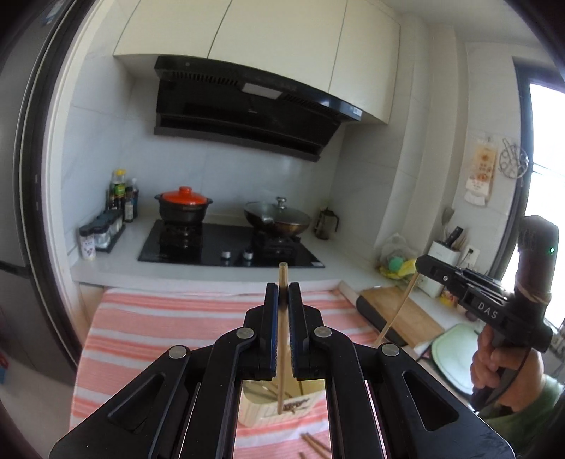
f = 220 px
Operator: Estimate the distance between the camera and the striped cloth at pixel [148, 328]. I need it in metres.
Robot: 0.452 metres
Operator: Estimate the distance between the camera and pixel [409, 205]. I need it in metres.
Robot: 0.988 metres
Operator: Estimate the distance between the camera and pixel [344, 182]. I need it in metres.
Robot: 1.233 metres
